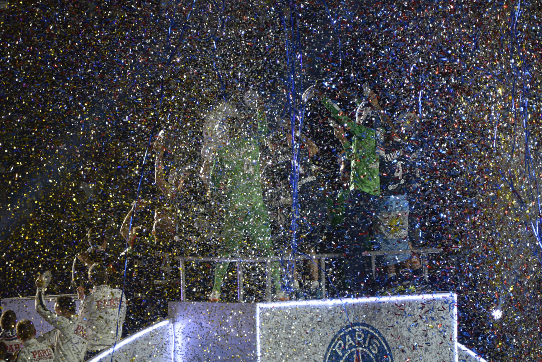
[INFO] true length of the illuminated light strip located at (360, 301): 153 centimeters
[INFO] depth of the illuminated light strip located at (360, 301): 451 centimeters
